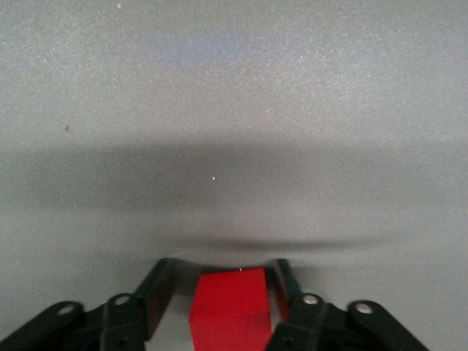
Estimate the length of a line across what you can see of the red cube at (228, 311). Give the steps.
Actual size ≈ 3.4 cm
Edge pixels: (189, 314), (269, 308)
Apparent size = √((269 - 189)² + (314 - 308)²) = 80 px
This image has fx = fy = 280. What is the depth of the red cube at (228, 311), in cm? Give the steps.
Distance = focal length · actual size / apparent size = 280 · 3.4 / 80 = 11.9 cm
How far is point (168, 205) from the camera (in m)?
0.14
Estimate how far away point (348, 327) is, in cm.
10.2
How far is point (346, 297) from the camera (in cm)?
15.4
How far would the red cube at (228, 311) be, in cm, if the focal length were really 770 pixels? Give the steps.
Distance = focal length · actual size / apparent size = 770 · 3.4 / 80 = 32.7 cm
